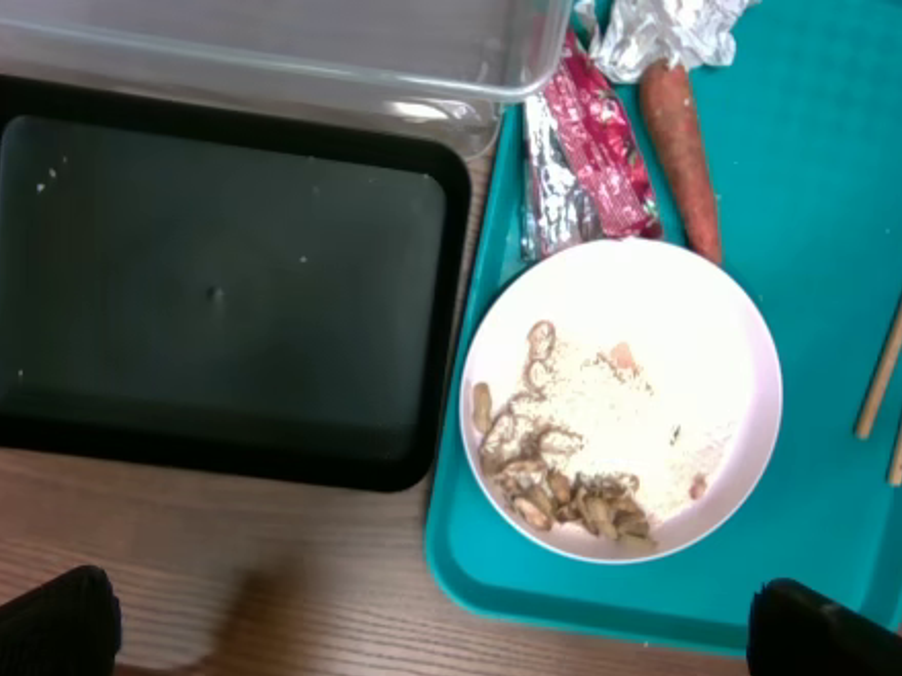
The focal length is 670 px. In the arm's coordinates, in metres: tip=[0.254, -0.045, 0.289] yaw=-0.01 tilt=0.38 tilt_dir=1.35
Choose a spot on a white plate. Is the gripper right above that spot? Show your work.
White plate: at (632, 289)
Where the gripper would land: (393, 386)
Error right in the picture ≈ 0.136 m
Error up in the picture ≈ 0.057 m
Picture right, in the arm's axes = (cos(yaw), sin(yaw)) = (cos(-0.01), sin(-0.01)) = (1.000, -0.010)
Picture up, in the arm's axes = (-sin(yaw), cos(yaw)) = (0.010, 1.000)
Move = error right × picture right + error up × picture up = 0.136 × (1.000, -0.010) + 0.057 × (0.010, 1.000) = (0.137, 0.056) m
New position = tip + move = (0.254, -0.045) + (0.137, 0.056) = (0.391, 0.011) m
Distance to move = √(0.137² + 0.056²) = 0.148 m
Lined up (within 0.02 m)? 0.148 ≥ 0.02, so no
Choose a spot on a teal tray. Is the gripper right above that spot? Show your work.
Teal tray: at (833, 113)
Where the gripper would land: (393, 386)
Error right in the picture ≈ 0.258 m
Error up in the picture ≈ 0.163 m
Picture right, in the arm's axes = (cos(yaw), sin(yaw)) = (cos(-0.01), sin(-0.01)) = (1.000, -0.010)
Picture up, in the arm's axes = (-sin(yaw), cos(yaw)) = (0.010, 1.000)
Move = error right × picture right + error up × picture up = 0.258 × (1.000, -0.010) + 0.163 × (0.010, 1.000) = (0.260, 0.160) m
New position = tip + move = (0.254, -0.045) + (0.260, 0.160) = (0.514, 0.115) m
Distance to move = √(0.260² + 0.160²) = 0.305 m
Lined up (within 0.02 m)? 0.305 ≥ 0.02, so no
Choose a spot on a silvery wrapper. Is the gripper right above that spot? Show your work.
Silvery wrapper: at (673, 31)
Where the gripper would land: (393, 386)
Error right in the picture ≈ 0.147 m
Error up in the picture ≈ 0.192 m
Picture right, in the arm's axes = (cos(yaw), sin(yaw)) = (cos(-0.01), sin(-0.01)) = (1.000, -0.010)
Picture up, in the arm's axes = (-sin(yaw), cos(yaw)) = (0.010, 1.000)
Move = error right × picture right + error up × picture up = 0.147 × (1.000, -0.010) + 0.192 × (0.010, 1.000) = (0.149, 0.191) m
New position = tip + move = (0.254, -0.045) + (0.149, 0.191) = (0.403, 0.146) m
Distance to move = √(0.149² + 0.191²) = 0.242 m
Lined up (within 0.02 m)? 0.242 ≥ 0.02, so no
